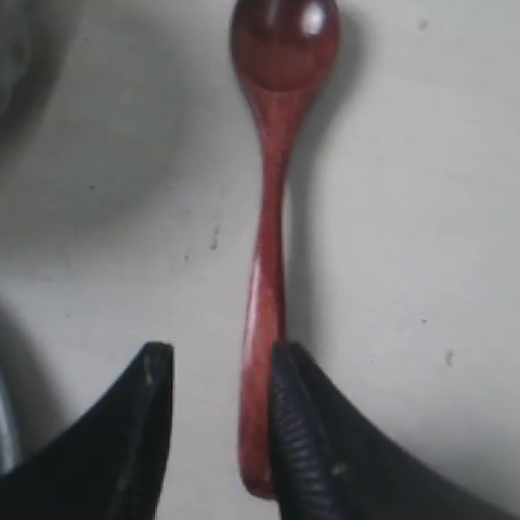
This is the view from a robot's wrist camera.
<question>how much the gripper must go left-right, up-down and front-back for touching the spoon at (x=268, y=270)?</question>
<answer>1.4 cm right, 0.4 cm up and 5.2 cm forward.</answer>
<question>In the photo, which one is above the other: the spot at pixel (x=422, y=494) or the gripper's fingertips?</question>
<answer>The gripper's fingertips.</answer>
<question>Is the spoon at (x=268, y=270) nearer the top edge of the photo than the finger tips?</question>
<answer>Yes.</answer>
